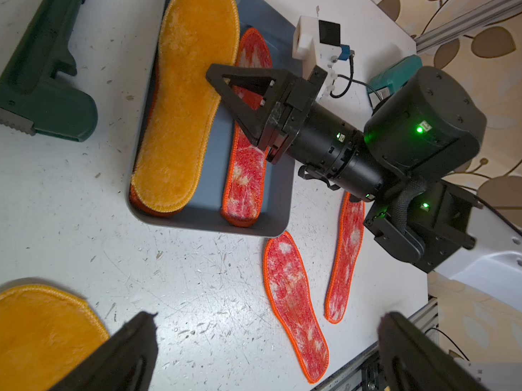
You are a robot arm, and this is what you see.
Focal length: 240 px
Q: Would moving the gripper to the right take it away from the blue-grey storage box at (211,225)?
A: yes
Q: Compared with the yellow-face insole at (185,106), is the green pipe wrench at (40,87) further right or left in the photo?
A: left
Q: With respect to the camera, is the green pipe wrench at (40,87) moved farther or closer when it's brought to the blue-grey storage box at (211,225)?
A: farther
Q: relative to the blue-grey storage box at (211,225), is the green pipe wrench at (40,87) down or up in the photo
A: up
